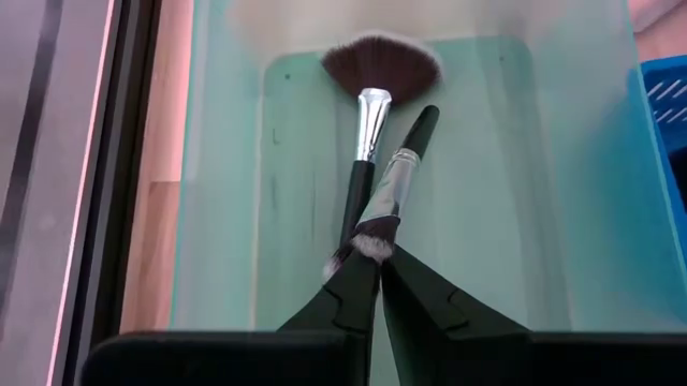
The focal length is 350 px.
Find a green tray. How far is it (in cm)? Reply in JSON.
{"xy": [219, 214], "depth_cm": 21.0}
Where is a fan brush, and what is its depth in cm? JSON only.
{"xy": [369, 102], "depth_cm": 20.2}
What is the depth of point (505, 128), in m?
0.201
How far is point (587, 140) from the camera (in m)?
0.194
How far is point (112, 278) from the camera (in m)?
0.198
